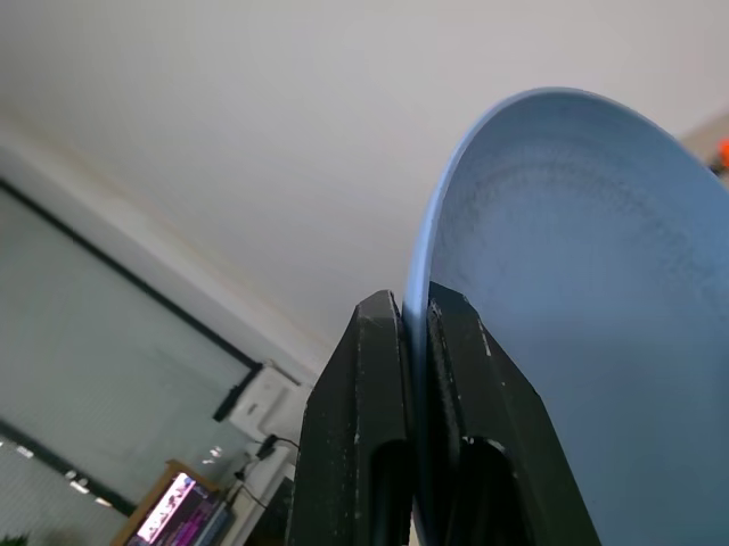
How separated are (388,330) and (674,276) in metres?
0.160

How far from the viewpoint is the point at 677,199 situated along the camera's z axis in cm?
17.6

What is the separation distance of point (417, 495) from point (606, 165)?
145 mm

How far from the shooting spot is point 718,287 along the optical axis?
0.584 feet

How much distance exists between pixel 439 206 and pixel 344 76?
0.796 meters

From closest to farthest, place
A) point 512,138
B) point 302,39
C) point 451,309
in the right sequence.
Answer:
point 451,309
point 512,138
point 302,39

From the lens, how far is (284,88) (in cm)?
86.8

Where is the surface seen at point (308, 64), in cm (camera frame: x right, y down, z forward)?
(-9.2, -38.2, 82.0)

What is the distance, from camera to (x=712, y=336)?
0.568 feet

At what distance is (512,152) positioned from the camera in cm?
13.6

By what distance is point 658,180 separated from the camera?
0.567 feet

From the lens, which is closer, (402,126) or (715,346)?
(715,346)

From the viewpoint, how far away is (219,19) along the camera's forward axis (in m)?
0.825

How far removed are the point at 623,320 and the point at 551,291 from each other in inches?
1.47

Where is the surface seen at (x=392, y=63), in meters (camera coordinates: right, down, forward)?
(0.059, -0.362, 0.772)

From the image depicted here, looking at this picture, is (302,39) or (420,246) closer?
(420,246)

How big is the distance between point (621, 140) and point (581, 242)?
1.62 inches

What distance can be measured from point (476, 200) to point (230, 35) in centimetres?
87.2

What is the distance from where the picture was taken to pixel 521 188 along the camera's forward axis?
5.56 inches

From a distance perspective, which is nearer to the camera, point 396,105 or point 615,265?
point 615,265

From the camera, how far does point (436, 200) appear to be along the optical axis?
0.304ft

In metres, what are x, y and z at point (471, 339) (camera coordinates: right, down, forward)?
(0.018, 0.011, 0.072)

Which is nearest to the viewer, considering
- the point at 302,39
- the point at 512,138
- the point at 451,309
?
the point at 451,309
